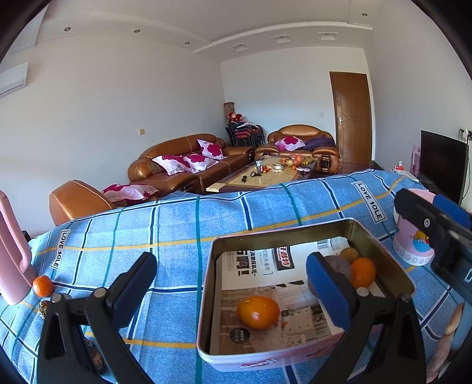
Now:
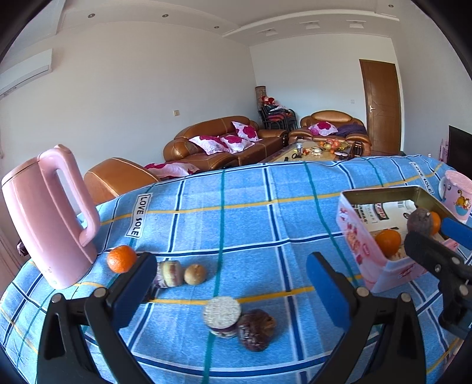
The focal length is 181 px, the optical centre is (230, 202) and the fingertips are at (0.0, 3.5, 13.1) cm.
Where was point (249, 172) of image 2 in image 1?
[139, 212]
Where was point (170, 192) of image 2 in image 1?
[81, 229]
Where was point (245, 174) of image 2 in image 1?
[136, 214]
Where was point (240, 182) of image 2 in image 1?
[130, 223]
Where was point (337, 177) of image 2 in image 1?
[231, 215]
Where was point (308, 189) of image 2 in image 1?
[191, 231]
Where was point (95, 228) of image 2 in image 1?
[27, 259]
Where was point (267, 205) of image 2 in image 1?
[148, 248]
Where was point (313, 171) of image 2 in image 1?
[203, 209]
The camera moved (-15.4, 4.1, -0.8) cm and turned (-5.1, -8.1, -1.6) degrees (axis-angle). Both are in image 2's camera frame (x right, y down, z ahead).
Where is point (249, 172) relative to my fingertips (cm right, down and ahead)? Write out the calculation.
In image 1: (139, 212)
Lens distortion: too large to triangulate
Depth by eye ~ 32.4 cm
Right of the camera = (x - centre x) * depth / focal length = (249 - 230) * 32.4 / 181 = 3.4 cm
Down from the camera = (y - centre y) * depth / focal length = (172 - 202) * 32.4 / 181 = -5.4 cm
Offset = (right, down, depth) - fingertips = (3.4, -5.4, 32.4) - (0.0, 3.5, 13.1) = (3.4, -8.9, 19.3) cm
Between the fingers? no
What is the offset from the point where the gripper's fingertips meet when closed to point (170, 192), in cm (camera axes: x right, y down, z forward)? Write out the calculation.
In image 1: (81, 229)
Lens distortion: too large to triangulate
Depth by eye ~ 32.7 cm
Right of the camera ~ -11.4 cm
Down from the camera ~ -1.9 cm
Offset = (right, down, depth) - fingertips = (-11.4, -1.9, 32.7) - (0.0, 3.5, 13.1) = (-11.4, -5.4, 19.6) cm
Between the fingers? no
